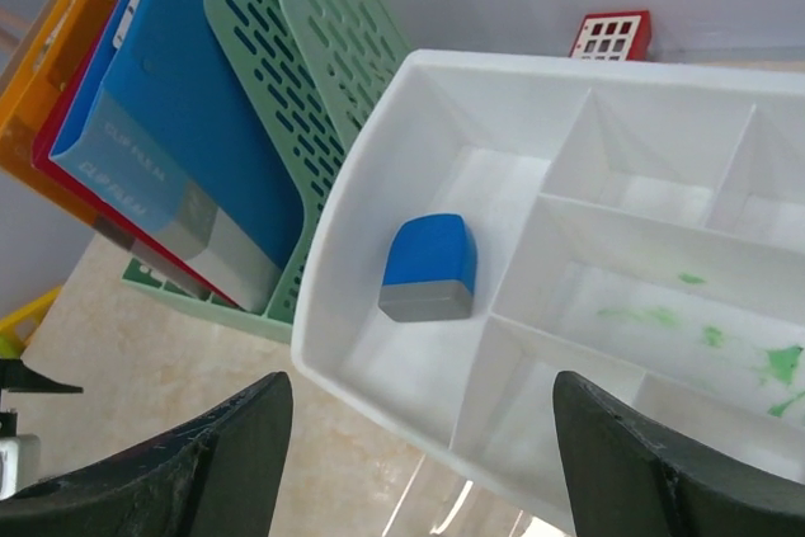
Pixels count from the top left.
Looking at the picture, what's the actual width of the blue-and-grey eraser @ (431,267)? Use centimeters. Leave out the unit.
4.5
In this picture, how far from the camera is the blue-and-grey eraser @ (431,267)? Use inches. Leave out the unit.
10.4
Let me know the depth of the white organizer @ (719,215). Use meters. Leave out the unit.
0.198
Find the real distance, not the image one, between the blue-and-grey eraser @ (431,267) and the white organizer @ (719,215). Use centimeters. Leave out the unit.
12.6
